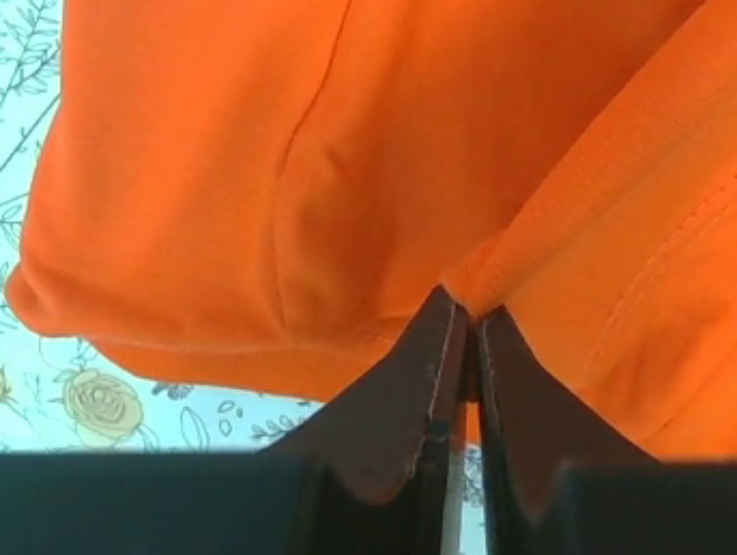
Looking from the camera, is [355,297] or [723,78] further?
[355,297]

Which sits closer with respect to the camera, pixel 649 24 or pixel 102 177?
pixel 649 24

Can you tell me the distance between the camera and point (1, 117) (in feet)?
0.762

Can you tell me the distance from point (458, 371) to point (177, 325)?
13.5 cm

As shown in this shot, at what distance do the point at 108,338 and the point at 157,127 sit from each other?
0.062m

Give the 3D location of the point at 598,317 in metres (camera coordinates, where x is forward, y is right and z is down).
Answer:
(0.199, 0.055, 0.010)

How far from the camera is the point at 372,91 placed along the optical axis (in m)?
0.195

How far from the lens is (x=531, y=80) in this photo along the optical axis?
0.618ft

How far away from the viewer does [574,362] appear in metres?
0.207

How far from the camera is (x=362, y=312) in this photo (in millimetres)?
223

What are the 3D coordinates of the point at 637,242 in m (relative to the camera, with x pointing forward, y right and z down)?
(0.188, 0.062, -0.008)

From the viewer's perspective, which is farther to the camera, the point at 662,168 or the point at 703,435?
the point at 703,435

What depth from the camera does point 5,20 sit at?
8.52 inches

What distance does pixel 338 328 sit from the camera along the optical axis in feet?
0.731

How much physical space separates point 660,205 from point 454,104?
0.053 m

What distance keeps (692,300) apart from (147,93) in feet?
0.459

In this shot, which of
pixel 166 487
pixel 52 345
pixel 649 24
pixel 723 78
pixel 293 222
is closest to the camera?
pixel 166 487

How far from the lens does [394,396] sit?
95 mm

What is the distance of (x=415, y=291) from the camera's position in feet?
0.728

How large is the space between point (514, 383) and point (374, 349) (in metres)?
0.135

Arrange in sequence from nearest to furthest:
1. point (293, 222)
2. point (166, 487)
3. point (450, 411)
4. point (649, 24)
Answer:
1. point (166, 487)
2. point (450, 411)
3. point (649, 24)
4. point (293, 222)

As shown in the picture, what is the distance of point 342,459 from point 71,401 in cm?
22.9

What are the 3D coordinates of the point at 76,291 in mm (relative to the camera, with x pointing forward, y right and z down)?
(230, -75, 3)
